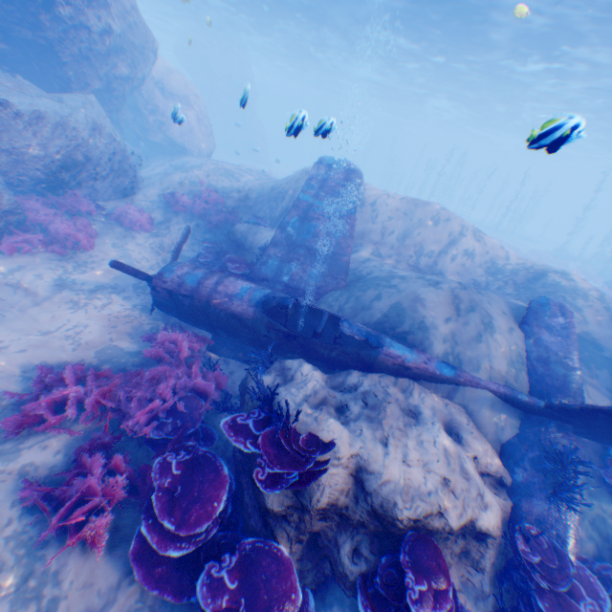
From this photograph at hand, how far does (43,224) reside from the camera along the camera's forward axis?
9609mm

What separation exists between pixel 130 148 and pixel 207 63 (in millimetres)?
30754

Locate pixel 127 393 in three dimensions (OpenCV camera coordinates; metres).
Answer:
(-3.26, 1.60, 5.60)

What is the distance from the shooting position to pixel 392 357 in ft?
19.9

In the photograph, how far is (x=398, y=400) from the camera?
18.2 feet

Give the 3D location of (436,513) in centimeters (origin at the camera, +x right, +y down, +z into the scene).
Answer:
(168, 267, 394)

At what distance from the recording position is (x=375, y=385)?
5.68 meters

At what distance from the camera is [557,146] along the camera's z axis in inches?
132

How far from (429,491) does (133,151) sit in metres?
22.8

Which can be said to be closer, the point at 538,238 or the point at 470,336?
the point at 470,336

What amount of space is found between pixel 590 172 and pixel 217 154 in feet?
234

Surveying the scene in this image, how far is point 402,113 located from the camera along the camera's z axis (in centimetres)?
5381

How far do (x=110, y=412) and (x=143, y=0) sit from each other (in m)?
44.3

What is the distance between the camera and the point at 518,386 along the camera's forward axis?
5914mm

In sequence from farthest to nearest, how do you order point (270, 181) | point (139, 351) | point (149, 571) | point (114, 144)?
1. point (270, 181)
2. point (114, 144)
3. point (139, 351)
4. point (149, 571)

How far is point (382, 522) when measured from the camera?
153 inches

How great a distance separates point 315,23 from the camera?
82.1ft

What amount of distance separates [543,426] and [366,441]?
373 cm

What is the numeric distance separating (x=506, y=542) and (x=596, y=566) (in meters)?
1.74

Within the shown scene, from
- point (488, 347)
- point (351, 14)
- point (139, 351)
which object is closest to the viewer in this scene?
point (488, 347)

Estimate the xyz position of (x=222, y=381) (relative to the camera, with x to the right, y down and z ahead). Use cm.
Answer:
(-178, 160, 652)

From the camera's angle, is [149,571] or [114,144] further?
[114,144]

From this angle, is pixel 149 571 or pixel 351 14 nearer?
pixel 149 571
